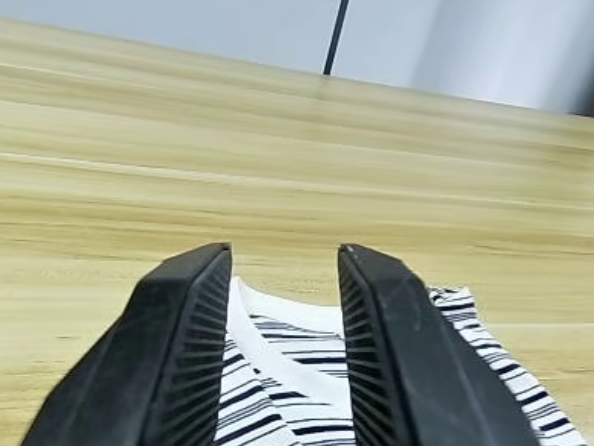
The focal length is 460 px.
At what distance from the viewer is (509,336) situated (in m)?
0.319

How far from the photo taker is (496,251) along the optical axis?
426mm

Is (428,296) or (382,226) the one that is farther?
(382,226)

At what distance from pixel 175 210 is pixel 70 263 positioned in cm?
9.8

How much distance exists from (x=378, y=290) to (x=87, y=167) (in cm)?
37.8

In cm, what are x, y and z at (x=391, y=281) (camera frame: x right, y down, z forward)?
(1.5, 1.0, 7.5)

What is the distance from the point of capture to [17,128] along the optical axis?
0.428 metres

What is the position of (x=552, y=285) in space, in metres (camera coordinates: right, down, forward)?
(0.218, 0.054, 0.392)

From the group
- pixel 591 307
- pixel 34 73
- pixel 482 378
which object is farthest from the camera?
pixel 34 73

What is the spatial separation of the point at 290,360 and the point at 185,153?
276mm

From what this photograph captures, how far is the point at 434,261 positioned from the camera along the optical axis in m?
0.386

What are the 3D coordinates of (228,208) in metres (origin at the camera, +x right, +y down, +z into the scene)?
(-0.058, -0.012, 0.386)

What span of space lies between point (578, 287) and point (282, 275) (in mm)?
266

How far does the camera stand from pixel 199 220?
0.359 meters

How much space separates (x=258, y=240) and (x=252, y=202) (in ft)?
0.192

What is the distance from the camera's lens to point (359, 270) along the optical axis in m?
0.080

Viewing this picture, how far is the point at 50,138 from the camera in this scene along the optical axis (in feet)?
1.393

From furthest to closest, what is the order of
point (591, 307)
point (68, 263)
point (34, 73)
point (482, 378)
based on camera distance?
point (34, 73) > point (591, 307) > point (68, 263) > point (482, 378)

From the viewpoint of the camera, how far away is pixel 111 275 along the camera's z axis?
0.929ft

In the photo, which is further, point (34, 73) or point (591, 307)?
point (34, 73)

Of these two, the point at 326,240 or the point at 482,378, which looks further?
the point at 326,240

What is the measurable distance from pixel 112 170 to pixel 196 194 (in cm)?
7.6

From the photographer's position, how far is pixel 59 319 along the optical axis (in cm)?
24.5
